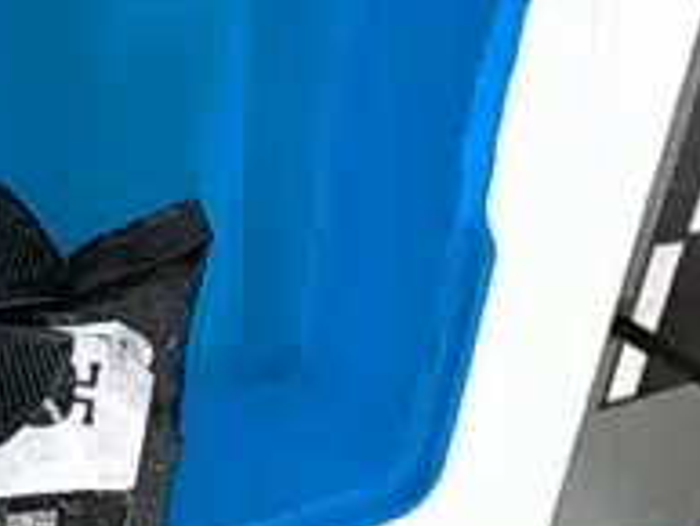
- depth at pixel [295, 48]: 28.8 cm
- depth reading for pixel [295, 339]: 33.7 cm
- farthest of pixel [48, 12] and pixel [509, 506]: pixel [509, 506]
